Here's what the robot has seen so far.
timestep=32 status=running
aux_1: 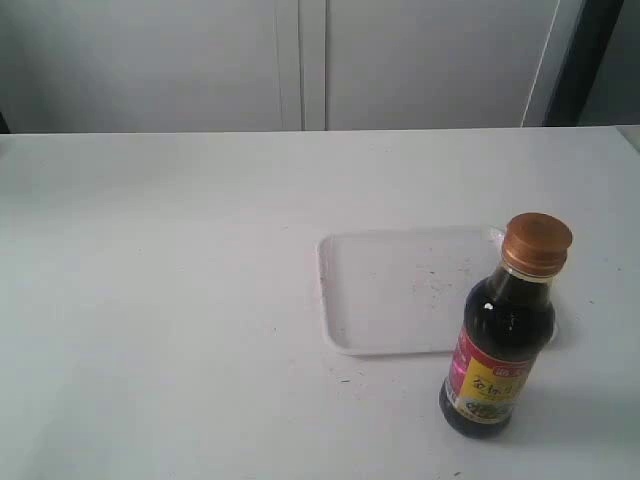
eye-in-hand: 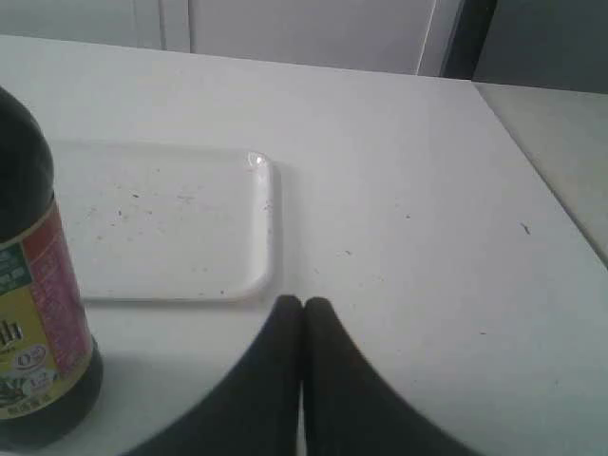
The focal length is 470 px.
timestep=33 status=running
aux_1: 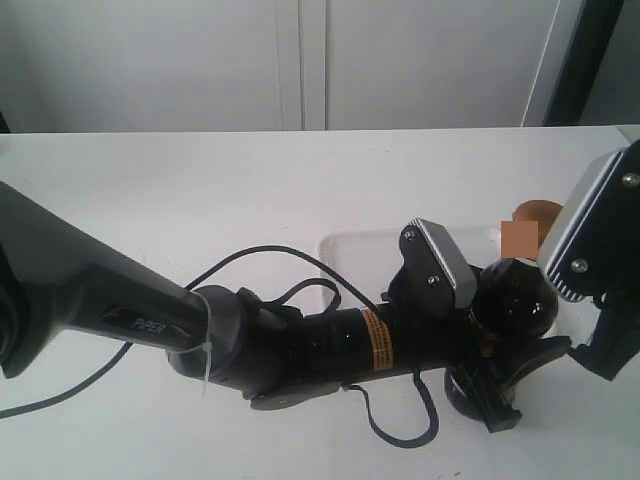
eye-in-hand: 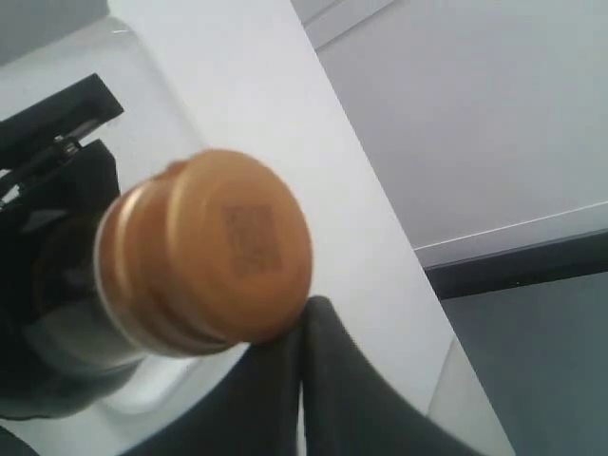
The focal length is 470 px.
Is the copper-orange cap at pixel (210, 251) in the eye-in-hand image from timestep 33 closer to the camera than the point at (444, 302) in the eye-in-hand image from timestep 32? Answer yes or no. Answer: yes
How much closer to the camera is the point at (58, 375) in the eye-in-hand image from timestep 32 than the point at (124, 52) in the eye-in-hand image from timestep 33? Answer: 183 mm
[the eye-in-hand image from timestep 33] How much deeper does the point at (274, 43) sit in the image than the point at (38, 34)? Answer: roughly 240 mm
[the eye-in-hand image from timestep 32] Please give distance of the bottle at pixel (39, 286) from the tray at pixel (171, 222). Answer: roughly 202 mm
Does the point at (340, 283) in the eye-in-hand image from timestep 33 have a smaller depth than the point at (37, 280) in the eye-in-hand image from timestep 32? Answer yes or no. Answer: no
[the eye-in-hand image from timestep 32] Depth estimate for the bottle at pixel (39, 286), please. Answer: roughly 178 mm
